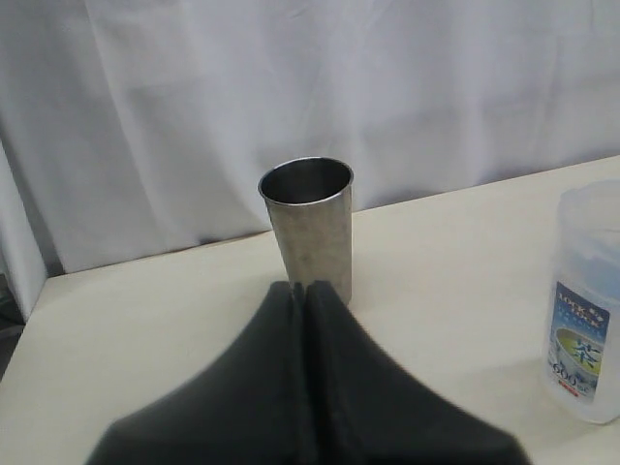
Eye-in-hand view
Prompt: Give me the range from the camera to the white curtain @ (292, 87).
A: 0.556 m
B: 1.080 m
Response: A

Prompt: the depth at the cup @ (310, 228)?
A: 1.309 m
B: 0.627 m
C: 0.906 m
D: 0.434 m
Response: D

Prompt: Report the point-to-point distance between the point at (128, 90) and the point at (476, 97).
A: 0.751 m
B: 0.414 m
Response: B

